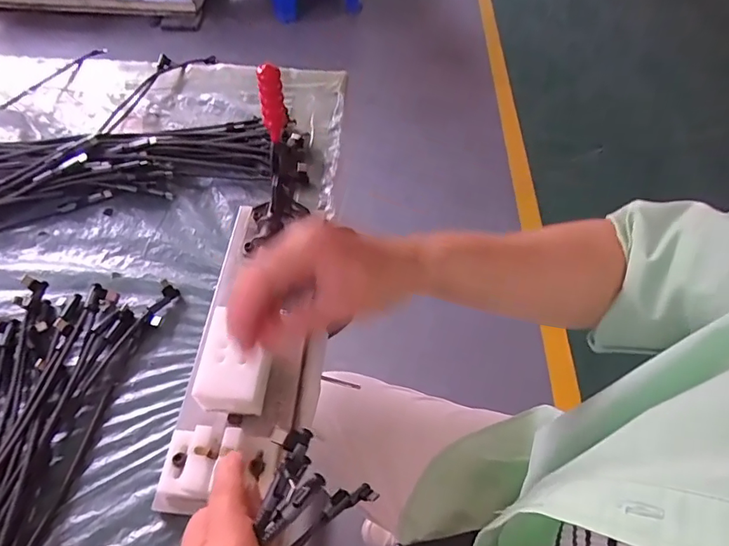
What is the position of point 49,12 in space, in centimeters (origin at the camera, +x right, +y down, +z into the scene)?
(-120.8, -99.8, 186.4)

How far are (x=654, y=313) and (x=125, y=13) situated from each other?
2.175m

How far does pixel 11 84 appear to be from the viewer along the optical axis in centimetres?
54.6

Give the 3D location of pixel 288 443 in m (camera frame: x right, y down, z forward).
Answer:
(-0.037, 0.083, 0.238)

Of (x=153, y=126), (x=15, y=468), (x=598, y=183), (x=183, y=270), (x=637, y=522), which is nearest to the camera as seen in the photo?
(x=637, y=522)

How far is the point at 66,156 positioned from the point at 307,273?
32.1cm

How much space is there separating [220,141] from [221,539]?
378 millimetres

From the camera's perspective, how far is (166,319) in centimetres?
39.6

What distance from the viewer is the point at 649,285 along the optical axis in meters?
0.322

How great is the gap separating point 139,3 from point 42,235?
1.784 m

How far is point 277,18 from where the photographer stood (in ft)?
6.342

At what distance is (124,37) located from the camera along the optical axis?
6.574ft

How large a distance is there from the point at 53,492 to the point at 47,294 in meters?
0.159

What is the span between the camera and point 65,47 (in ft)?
6.605

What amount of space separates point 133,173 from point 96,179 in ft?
0.111

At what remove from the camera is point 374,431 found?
54.1cm

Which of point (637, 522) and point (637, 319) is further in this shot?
point (637, 319)

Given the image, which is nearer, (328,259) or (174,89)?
(328,259)

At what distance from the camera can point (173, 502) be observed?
31.0 cm

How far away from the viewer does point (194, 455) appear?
0.300 m

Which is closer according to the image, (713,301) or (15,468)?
(713,301)

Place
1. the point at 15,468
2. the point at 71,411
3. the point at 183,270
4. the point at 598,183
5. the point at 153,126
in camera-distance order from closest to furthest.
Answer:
the point at 15,468, the point at 71,411, the point at 183,270, the point at 153,126, the point at 598,183

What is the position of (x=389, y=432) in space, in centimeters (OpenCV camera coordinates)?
(2.8, 17.7, 54.0)
